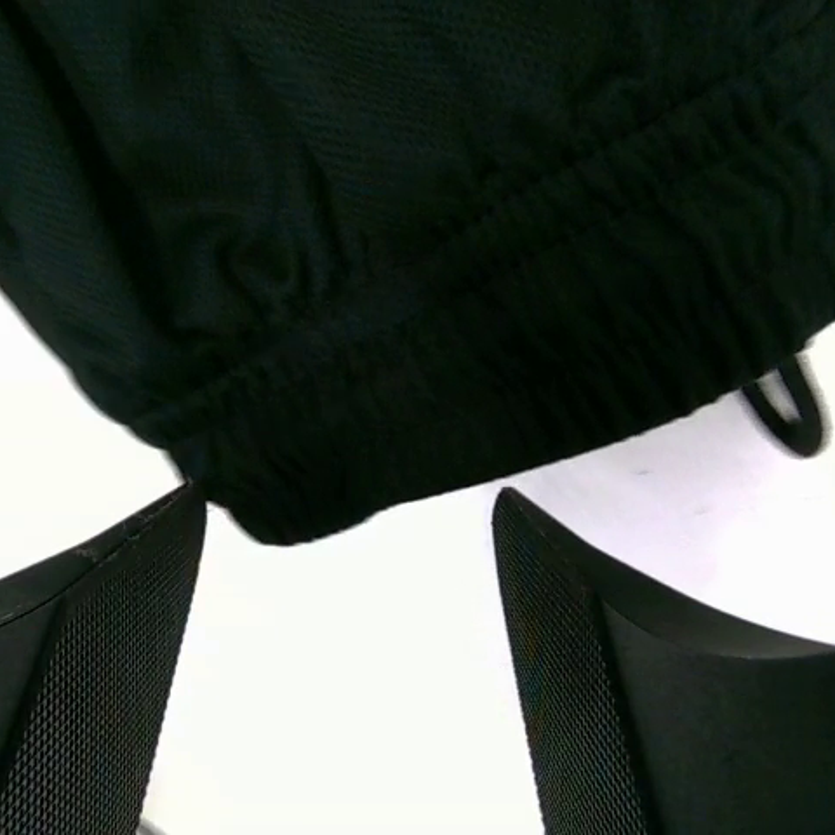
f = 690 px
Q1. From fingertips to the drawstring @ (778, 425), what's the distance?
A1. I'd put it at 108 mm.

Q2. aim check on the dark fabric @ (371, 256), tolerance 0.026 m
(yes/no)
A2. No.

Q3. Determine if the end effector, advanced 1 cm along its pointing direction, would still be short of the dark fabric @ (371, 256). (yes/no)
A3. Yes.

